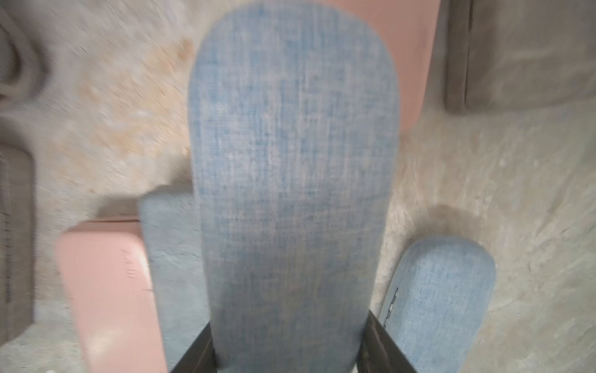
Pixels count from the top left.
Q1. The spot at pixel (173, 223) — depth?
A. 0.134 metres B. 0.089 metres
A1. A

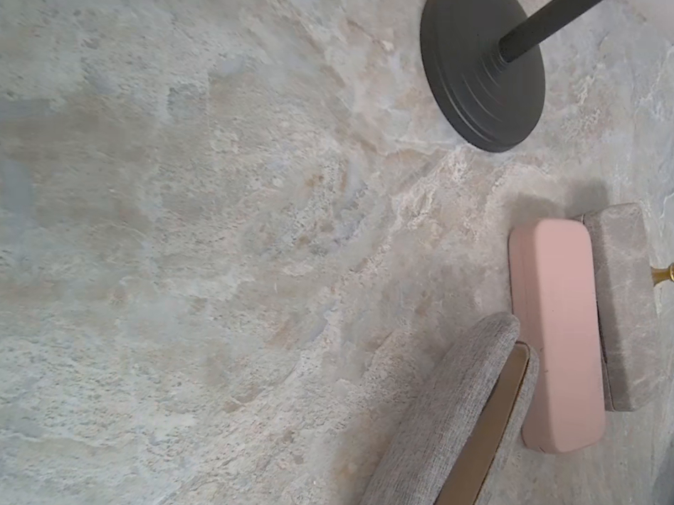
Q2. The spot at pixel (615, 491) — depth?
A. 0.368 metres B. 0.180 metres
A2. A

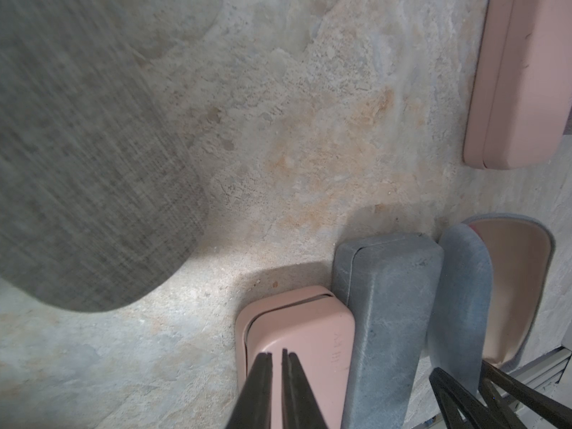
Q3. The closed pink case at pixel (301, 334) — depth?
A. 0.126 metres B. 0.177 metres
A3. A

